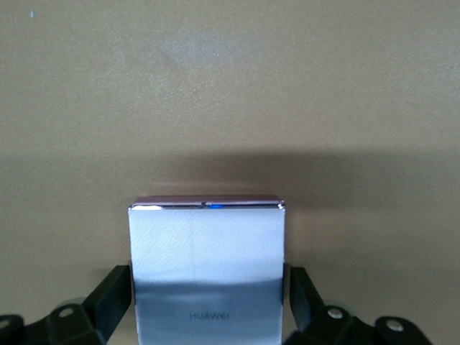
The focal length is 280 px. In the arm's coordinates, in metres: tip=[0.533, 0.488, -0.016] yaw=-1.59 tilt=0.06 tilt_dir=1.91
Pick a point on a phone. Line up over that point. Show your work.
Phone: pixel (207, 273)
Spot straight below the gripper: (213, 274)
Gap right in the image ≈ 0.001 m
Gap up in the image ≈ 0.017 m
Image right, in the arm's axes = (cos(yaw), sin(yaw)) = (cos(-1.59), sin(-1.59)) = (-0.019, -1.000)
Image up, in the arm's axes = (-sin(yaw), cos(yaw)) = (1.000, -0.019)
Move = gap right × image right + gap up × image up = 0.001 × (-0.019, -1.000) + 0.017 × (1.000, -0.019) = (0.017, -0.001) m
Goal = tip + move = (0.533, 0.488) + (0.017, -0.001) = (0.550, 0.487) m
Distance to move = √(0.017² + (-0.001)²) = 0.017 m
Lined up to begin with (within 0.02 m)? 0.017 < 0.02, so yes
